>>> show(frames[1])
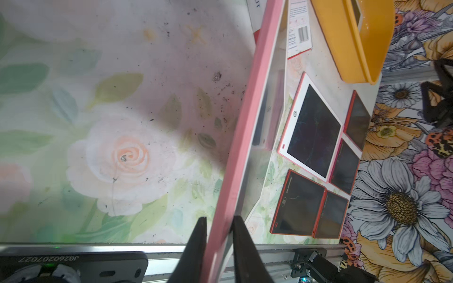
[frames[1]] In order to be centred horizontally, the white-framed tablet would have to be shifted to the left.
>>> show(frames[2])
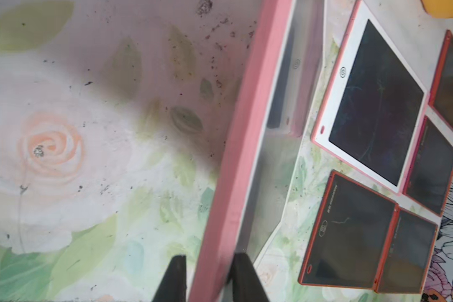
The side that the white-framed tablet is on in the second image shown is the right.
